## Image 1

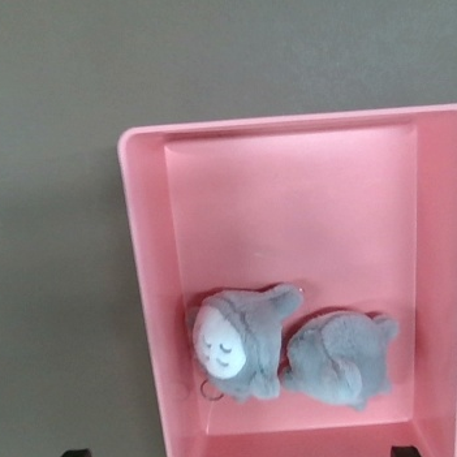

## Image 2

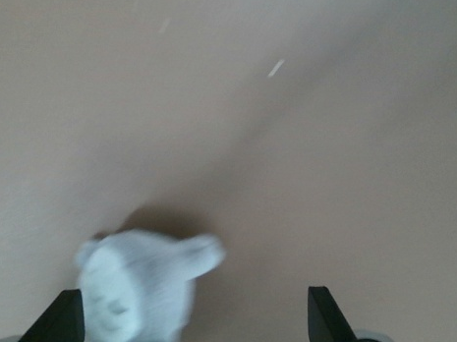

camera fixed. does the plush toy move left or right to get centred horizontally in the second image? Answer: Right.
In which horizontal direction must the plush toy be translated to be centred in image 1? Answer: Left.
